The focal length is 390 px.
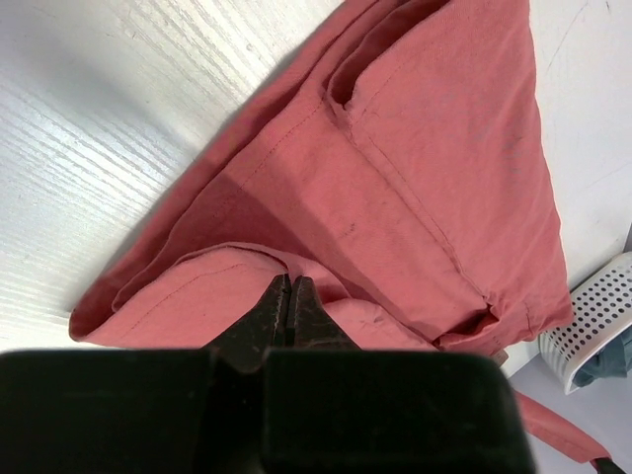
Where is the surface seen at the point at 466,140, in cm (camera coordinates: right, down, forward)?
(9.9, -6.2, 24.1)

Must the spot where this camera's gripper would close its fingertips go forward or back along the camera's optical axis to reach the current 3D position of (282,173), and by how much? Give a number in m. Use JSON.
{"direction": "forward", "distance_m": 0.046}

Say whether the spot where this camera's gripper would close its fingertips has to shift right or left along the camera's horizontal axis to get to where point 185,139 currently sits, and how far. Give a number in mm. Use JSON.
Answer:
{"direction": "left", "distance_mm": 47}

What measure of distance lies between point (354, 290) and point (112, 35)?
224 millimetres

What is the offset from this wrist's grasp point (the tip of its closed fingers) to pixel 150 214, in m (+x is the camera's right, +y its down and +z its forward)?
(-0.067, -0.029, 0.028)

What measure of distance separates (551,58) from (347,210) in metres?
0.160

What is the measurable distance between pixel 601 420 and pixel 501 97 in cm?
85.7

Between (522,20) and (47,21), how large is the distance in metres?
0.190

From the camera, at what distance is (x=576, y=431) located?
0.461 metres

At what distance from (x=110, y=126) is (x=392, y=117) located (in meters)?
0.130

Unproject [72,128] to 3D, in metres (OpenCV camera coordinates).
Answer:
(-0.086, -0.041, 0.141)

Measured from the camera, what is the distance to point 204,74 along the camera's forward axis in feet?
0.494

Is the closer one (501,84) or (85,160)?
(85,160)

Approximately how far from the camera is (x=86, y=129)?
0.469 feet

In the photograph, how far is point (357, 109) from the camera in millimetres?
170

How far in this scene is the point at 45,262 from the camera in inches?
6.62

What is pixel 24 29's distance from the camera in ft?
0.386

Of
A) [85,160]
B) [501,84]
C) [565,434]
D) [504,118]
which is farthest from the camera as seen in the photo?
[565,434]

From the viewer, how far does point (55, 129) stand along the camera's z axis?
13.8cm

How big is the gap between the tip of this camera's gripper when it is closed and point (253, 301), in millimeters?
104

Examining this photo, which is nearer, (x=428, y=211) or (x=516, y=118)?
(x=516, y=118)

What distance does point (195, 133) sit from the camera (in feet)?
0.538

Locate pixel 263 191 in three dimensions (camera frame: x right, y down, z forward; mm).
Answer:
(-23, -25, 196)

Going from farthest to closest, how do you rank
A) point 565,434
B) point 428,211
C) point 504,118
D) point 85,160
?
point 565,434
point 428,211
point 504,118
point 85,160

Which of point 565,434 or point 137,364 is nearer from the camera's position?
point 137,364

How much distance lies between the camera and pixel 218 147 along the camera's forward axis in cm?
17.1
